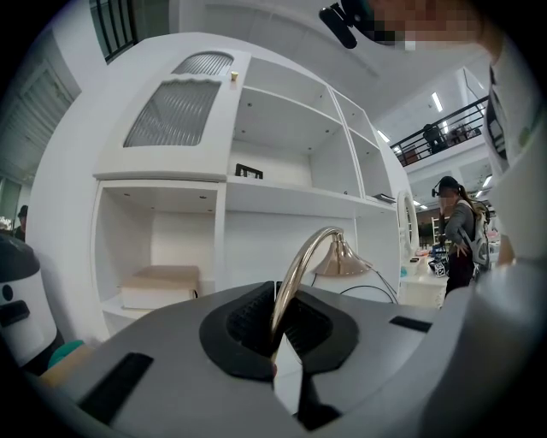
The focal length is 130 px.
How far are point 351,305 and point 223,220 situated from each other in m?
0.215

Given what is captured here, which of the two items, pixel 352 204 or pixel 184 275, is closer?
pixel 184 275

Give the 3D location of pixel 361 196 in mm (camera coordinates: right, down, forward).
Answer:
(288, -74, 375)

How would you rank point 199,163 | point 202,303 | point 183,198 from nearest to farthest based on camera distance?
point 202,303, point 199,163, point 183,198

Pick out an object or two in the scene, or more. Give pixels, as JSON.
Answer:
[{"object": "gold cap", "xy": [343, 258]}, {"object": "person", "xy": [462, 231]}]

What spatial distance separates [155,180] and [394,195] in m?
0.852

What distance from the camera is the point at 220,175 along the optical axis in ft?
0.710

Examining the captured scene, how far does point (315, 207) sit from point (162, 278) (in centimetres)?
48.5

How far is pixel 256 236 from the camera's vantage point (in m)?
0.490

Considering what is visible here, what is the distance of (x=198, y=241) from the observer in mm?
406

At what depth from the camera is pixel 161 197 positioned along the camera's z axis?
0.236 m

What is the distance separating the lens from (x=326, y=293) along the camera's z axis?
0.081 m

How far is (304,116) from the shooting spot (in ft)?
1.300

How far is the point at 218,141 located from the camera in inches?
8.64

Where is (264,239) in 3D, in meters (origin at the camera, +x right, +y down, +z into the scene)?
(-0.039, 0.083, 0.498)

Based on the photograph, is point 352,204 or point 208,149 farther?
point 352,204

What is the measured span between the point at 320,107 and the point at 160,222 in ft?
2.921

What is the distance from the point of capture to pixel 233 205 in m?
0.400
